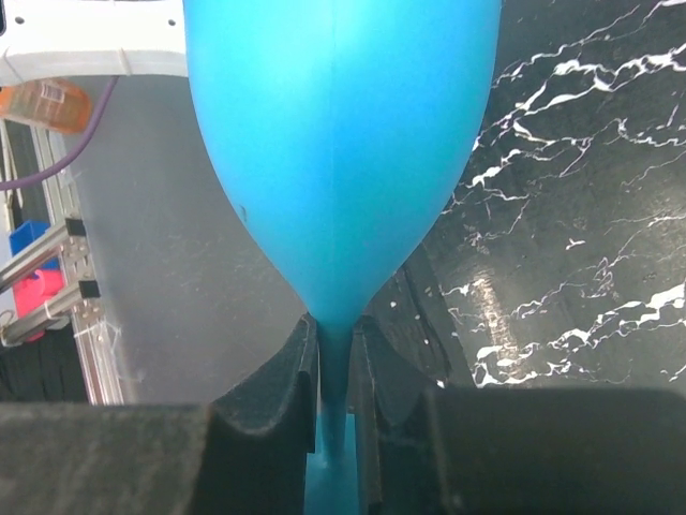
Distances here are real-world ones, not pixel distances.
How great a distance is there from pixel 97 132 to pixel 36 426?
846 mm

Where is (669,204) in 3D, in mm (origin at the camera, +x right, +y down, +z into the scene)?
(271, -44, 381)

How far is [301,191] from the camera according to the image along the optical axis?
10.1cm

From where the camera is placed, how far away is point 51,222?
0.808 meters

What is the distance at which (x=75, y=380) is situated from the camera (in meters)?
0.856

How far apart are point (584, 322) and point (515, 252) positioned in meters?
0.086

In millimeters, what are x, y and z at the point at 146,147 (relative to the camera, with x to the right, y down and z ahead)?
(-296, -165, 698)

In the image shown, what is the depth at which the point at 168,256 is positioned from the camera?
0.670m

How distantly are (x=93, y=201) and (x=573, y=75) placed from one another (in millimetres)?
710

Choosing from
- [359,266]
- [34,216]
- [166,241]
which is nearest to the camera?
[359,266]

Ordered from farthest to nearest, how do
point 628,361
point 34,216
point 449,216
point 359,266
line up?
point 34,216, point 449,216, point 628,361, point 359,266

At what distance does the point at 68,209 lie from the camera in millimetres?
786

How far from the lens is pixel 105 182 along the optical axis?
2.450 ft

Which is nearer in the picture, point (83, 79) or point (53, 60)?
point (53, 60)

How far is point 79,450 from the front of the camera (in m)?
0.035

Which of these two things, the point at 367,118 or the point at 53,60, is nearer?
the point at 367,118

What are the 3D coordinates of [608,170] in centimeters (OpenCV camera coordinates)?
(23.2, -7.6, 40.3)

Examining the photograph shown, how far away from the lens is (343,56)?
87mm

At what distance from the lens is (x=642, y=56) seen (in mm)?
392

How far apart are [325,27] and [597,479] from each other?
0.082 meters

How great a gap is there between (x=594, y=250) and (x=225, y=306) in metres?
0.436

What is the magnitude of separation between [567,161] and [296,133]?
39.3 centimetres

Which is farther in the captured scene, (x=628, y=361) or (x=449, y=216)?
(x=449, y=216)
